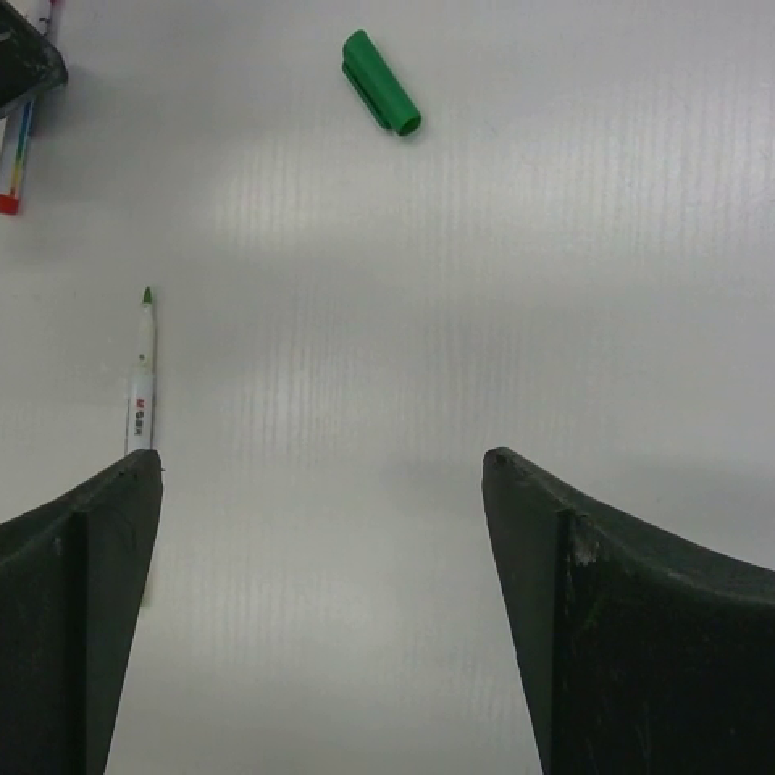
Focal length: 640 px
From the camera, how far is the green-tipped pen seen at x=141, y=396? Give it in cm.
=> 26.2 cm
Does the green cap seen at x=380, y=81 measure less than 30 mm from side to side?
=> Yes
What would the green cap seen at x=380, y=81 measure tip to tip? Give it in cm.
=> 4.3 cm
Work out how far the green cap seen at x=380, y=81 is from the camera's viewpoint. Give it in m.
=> 0.231 m
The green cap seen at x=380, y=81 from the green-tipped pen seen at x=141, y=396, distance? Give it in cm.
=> 15.3 cm
